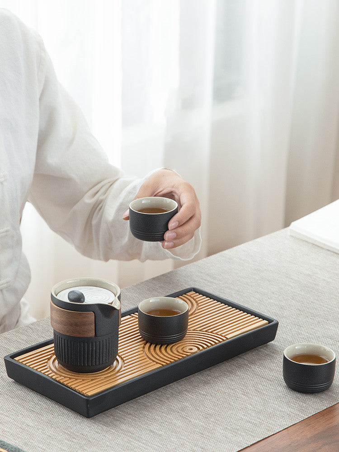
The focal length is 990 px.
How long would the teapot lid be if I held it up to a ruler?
I'd say 2.5 in.

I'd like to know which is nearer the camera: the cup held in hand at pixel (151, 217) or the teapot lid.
I'd say the teapot lid.

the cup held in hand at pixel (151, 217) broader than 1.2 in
Yes.

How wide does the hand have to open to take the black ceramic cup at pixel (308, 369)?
That'd be about 2.2 in.

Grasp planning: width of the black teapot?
About 2.9 in.

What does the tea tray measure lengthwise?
That's around 11.9 in.

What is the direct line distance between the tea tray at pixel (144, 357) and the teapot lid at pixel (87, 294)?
That's roughly 4.2 in.

